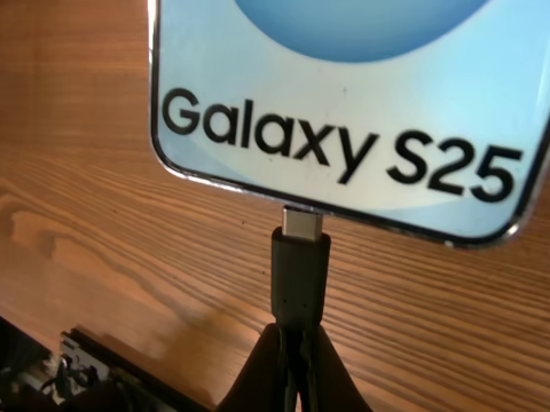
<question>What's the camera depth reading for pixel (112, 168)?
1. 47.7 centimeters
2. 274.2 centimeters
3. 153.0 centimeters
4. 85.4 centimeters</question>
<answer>1</answer>
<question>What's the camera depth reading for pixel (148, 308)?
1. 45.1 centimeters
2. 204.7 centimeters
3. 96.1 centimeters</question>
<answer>1</answer>
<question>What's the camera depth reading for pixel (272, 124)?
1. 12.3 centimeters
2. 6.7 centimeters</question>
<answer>2</answer>
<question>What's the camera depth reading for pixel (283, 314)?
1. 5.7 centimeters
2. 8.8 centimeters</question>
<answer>2</answer>
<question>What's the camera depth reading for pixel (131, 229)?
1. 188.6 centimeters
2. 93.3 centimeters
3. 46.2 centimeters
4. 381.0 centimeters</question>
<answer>3</answer>
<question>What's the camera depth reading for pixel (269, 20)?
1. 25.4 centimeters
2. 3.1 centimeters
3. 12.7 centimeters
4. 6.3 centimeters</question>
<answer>4</answer>
